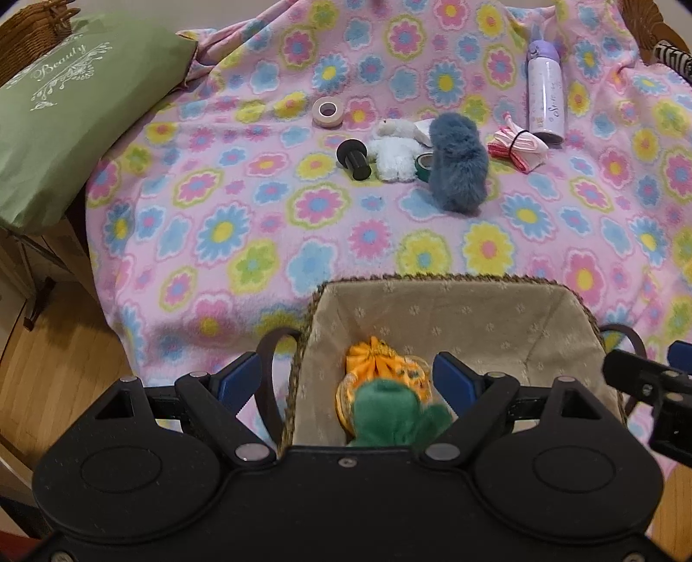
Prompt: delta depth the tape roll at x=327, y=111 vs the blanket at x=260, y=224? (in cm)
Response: About 14.4 centimetres

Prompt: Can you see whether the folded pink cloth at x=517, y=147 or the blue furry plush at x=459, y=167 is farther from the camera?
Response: The folded pink cloth

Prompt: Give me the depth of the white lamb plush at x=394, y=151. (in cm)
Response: About 37.3 centimetres

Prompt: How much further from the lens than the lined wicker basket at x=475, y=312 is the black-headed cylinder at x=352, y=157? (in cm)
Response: About 10.7 centimetres

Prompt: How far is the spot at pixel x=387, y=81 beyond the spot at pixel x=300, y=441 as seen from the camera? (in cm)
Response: About 26.8 centimetres

